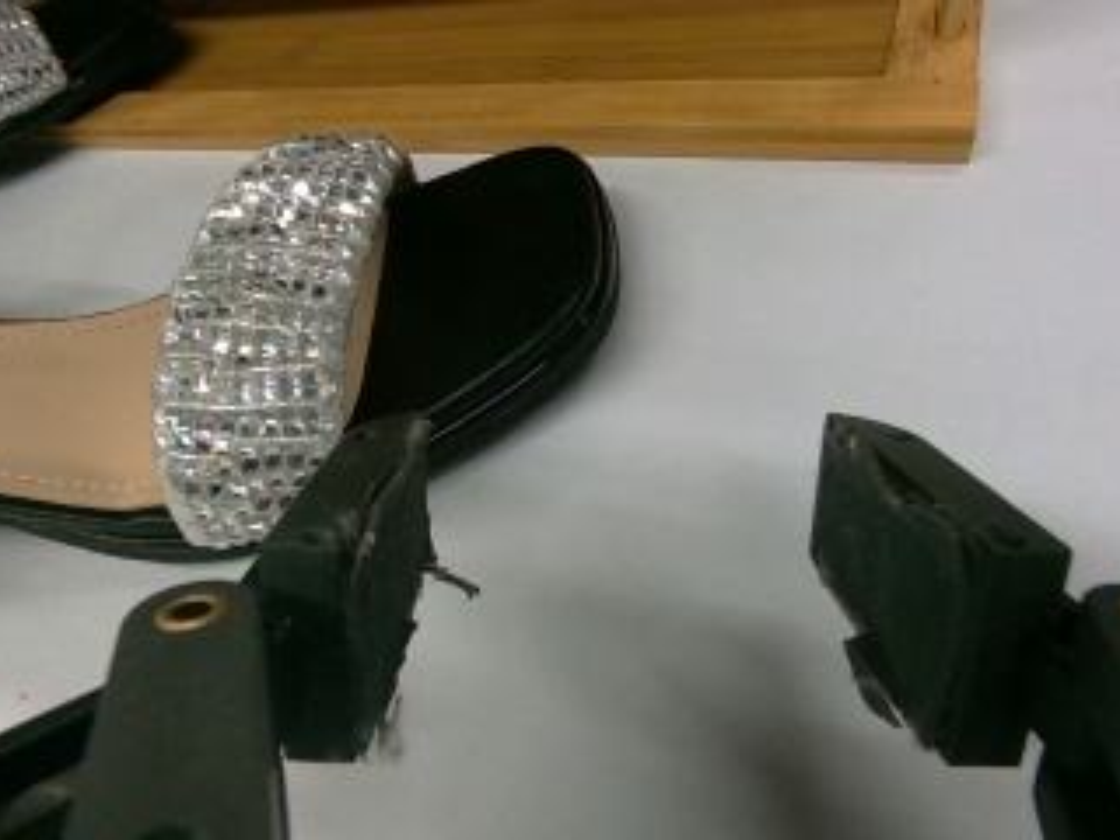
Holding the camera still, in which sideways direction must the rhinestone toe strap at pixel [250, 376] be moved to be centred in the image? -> Right.
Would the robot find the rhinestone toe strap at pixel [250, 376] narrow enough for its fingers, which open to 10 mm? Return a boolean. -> False
